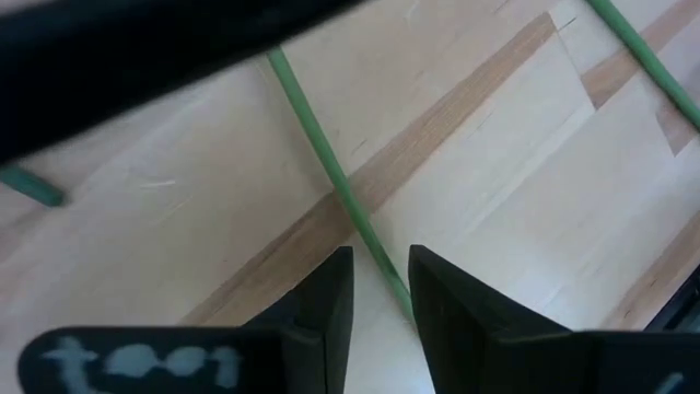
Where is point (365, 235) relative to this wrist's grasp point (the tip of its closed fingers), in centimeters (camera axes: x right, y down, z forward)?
(-0.6, -0.8, 0.4)

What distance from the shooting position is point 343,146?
0.109m

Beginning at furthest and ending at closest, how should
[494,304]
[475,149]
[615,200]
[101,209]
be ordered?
[615,200]
[475,149]
[101,209]
[494,304]

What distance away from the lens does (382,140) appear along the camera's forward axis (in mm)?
112

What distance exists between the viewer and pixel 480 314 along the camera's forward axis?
64mm

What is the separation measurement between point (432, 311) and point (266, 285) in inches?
2.00

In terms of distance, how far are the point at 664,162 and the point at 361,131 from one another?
141mm

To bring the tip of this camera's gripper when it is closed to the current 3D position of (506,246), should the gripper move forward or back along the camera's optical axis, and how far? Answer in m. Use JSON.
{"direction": "forward", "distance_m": 0.024}

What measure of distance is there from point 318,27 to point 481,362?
0.307 ft

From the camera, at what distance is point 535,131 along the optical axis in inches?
5.13

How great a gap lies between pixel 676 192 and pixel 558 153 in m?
0.073

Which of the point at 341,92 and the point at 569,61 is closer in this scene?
the point at 341,92

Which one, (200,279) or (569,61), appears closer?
(200,279)

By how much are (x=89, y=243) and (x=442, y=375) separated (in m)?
0.094

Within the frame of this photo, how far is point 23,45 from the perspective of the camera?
0.081 m

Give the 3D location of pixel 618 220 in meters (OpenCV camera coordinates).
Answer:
(0.114, 0.009, 0.150)

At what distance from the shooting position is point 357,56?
106 mm

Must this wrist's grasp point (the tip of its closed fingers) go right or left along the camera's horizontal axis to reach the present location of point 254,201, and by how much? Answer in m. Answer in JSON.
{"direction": "left", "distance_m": 0.038}

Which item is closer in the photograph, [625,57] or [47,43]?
[47,43]

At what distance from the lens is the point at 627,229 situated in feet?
0.499

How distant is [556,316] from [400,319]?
72 mm

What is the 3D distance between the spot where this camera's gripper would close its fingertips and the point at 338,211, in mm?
21

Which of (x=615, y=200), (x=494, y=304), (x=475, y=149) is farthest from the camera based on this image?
(x=615, y=200)

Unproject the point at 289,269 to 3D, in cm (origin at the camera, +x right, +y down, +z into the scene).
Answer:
(-1.9, 2.1, 10.8)

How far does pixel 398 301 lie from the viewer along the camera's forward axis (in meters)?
0.121

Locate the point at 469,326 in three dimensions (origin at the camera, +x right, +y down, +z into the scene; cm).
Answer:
(2.1, 2.3, 6.3)

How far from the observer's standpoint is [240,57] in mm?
97
